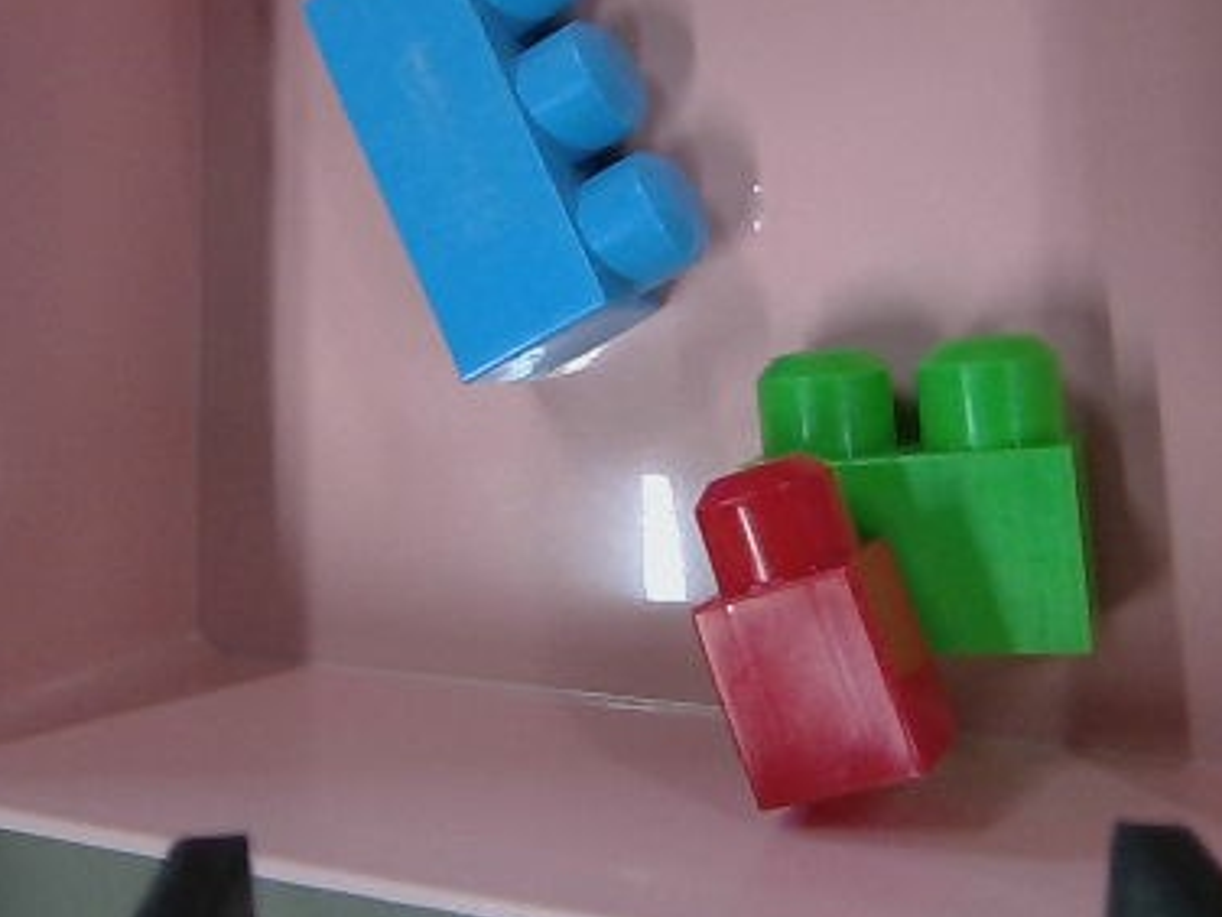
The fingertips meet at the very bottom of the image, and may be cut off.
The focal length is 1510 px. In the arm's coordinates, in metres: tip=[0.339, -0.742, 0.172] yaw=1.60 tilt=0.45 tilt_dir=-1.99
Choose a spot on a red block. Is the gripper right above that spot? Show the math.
Red block: pixel (820, 661)
Where the gripper would land: (885, 706)
Offset right in the image: about -0.011 m
Offset up in the image: about 0.007 m
Image right, in the arm's axes = (cos(yaw), sin(yaw)) = (cos(1.60), sin(1.60)) = (-0.029, 1.000)
Image up, in the arm's axes = (-sin(yaw), cos(yaw)) = (-1.000, -0.029)
Move = offset right * image right + offset up * image up = -0.011 * (-0.029, 1.000) + 0.007 * (-1.000, -0.029) = (-0.007, -0.011) m
New position = tip + move = (0.339, -0.742) + (-0.007, -0.011) = (0.332, -0.753) m
Length of the move = sqrt((-0.007)^2 + (-0.011)^2) = 0.013 m
Lined up (within 0.02 m)? 0.013 < 0.02, so yes
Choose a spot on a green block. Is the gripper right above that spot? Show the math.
Green block: pixel (979, 508)
Where the gripper would land: (885, 706)
Offset right in the image: about 0.013 m
Offset up in the image: about 0.033 m
Image right, in the arm's axes = (cos(yaw), sin(yaw)) = (cos(1.60), sin(1.60)) = (-0.029, 1.000)
Image up, in the arm's axes = (-sin(yaw), cos(yaw)) = (-1.000, -0.029)
Move = offset right * image right + offset up * image up = 0.013 * (-0.029, 1.000) + 0.033 * (-1.000, -0.029) = (-0.033, 0.012) m
New position = tip + move = (0.339, -0.742) + (-0.033, 0.012) = (0.306, -0.730) m
Length of the move = sqrt((-0.033)^2 + 0.012^2) = 0.035 m
Lined up (within 0.02 m)? 0.035 >= 0.02, so no
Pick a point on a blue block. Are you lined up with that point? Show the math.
Blue block: pixel (485, 108)
Where the gripper would land: (885, 706)
Offset right in the image: about -0.084 m
Offset up in the image: about 0.116 m
Image right, in the arm's axes = (cos(yaw), sin(yaw)) = (cos(1.60), sin(1.60)) = (-0.029, 1.000)
Image up, in the arm's axes = (-sin(yaw), cos(yaw)) = (-1.000, -0.029)
Move = offset right * image right + offset up * image up = -0.084 * (-0.029, 1.000) + 0.116 * (-1.000, -0.029) = (-0.114, -0.087) m
New position = tip + move = (0.339, -0.742) + (-0.114, -0.087) = (0.225, -0.829) m
Length of the move = sqrt((-0.114)^2 + (-0.087)^2) = 0.143 m
Lined up (within 0.02 m)? 0.143 >= 0.02, so no
